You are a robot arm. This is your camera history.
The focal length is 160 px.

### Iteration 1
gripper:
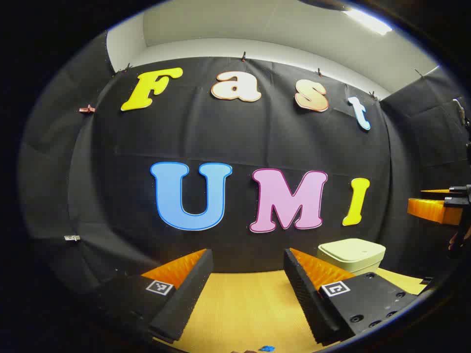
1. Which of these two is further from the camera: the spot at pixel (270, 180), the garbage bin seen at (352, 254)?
spot at pixel (270, 180)

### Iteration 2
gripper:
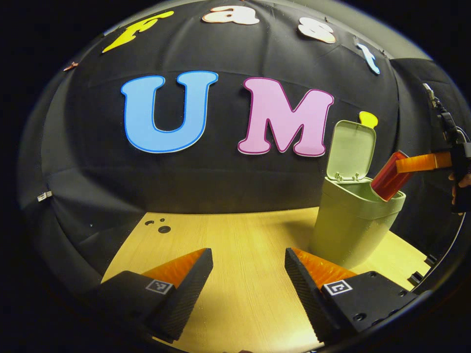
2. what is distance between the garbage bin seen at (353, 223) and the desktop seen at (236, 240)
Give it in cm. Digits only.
38.0
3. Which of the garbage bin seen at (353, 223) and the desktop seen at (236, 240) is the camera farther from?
desktop
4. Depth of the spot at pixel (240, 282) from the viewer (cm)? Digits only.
32.4

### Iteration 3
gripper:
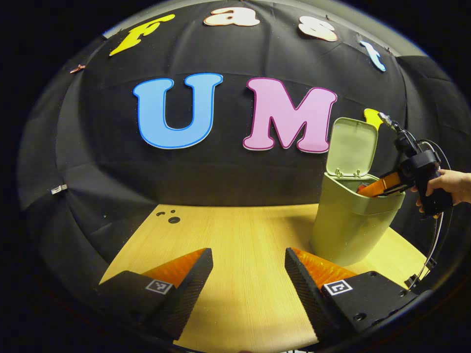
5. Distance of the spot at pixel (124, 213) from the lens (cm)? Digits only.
67.0
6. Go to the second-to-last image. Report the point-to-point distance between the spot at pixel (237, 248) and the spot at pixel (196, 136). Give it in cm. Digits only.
43.1
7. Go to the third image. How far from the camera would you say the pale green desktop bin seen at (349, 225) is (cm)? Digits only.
27.9

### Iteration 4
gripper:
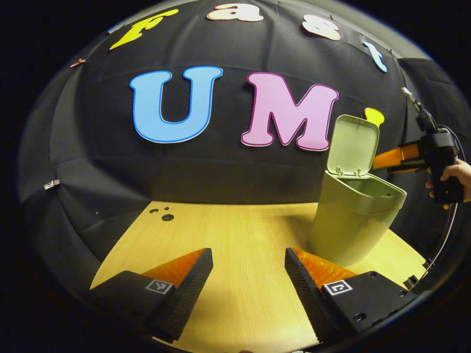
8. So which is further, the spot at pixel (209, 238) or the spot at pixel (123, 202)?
spot at pixel (123, 202)
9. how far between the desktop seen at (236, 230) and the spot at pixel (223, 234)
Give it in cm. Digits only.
5.1
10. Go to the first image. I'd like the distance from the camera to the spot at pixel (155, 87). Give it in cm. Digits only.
60.8
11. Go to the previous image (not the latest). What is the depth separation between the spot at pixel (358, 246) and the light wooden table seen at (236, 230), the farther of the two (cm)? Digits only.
26.5
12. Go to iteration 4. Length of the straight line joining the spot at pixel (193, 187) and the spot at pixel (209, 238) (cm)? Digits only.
25.1
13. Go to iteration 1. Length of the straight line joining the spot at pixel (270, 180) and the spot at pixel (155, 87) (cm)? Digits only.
78.6
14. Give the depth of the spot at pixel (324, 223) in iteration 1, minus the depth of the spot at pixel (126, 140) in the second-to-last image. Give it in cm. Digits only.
15.0
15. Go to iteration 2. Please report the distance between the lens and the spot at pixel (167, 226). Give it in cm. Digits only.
56.9
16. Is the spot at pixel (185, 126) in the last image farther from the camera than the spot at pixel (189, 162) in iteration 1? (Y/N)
N.
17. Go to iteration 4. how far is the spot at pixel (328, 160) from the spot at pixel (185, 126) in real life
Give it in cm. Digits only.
46.0
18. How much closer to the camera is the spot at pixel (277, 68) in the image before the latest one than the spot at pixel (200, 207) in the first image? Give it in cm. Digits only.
18.8
